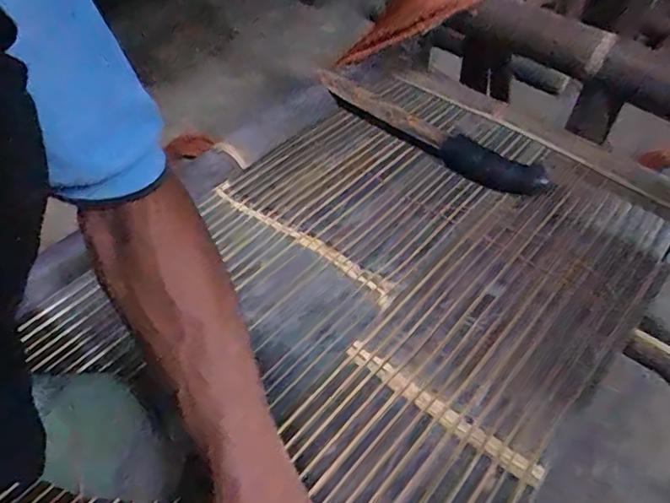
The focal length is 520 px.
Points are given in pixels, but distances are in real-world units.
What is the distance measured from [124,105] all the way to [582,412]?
2.438 feet

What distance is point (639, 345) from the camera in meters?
0.496

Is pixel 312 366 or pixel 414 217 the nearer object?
pixel 312 366

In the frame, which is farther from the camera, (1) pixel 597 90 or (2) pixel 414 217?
(1) pixel 597 90

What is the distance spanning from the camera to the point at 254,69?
1298 mm

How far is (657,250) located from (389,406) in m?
0.375

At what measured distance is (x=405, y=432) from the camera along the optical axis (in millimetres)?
445

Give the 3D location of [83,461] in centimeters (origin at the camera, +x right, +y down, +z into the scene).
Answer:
(-20.1, 16.8, 41.2)

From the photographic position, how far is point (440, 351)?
19.39 inches

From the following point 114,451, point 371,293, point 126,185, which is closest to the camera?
point 126,185

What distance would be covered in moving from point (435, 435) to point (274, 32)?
118.9 centimetres

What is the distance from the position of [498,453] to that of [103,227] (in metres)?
0.347

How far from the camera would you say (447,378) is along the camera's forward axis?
472 millimetres

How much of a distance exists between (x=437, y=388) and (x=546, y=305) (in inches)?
6.55

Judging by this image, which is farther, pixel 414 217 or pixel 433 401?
pixel 414 217

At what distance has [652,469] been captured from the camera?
0.710 meters

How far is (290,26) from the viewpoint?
1.356 metres

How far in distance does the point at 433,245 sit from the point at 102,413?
0.375m

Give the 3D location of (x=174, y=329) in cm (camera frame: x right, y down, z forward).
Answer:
(-9.6, 4.7, 30.8)

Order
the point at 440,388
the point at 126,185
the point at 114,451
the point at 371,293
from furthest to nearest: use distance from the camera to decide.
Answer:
1. the point at 371,293
2. the point at 440,388
3. the point at 114,451
4. the point at 126,185

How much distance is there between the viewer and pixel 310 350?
0.490m

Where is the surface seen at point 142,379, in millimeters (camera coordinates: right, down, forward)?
(-167, 110, 445)

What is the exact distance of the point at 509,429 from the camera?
0.435 meters
